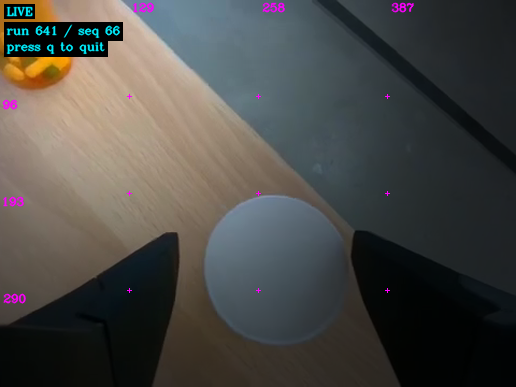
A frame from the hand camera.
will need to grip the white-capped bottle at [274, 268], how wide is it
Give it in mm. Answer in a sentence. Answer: To fit around the white-capped bottle at [274, 268], the fingers should spread 44 mm.
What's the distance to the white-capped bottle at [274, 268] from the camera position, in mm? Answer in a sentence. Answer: The white-capped bottle at [274, 268] is at a depth of 106 mm.
